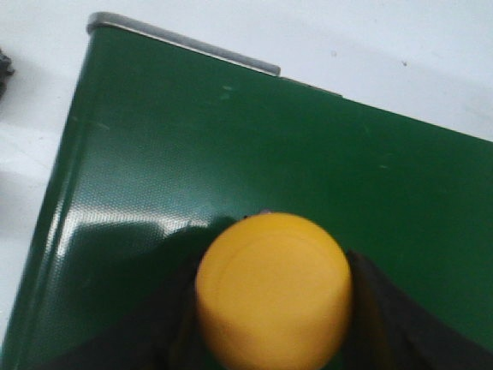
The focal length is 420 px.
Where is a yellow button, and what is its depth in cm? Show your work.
Location: (275, 282)
Opposite edges: (197, 298), (350, 298)
Apparent size = 350 - 197 = 153 px
Real size ≈ 3.8 cm
Depth = focal length * real size / apparent size = 420 * 3.8 / 153 = 10.4 cm
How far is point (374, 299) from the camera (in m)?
0.093
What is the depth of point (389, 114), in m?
0.205
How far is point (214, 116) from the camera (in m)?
0.178
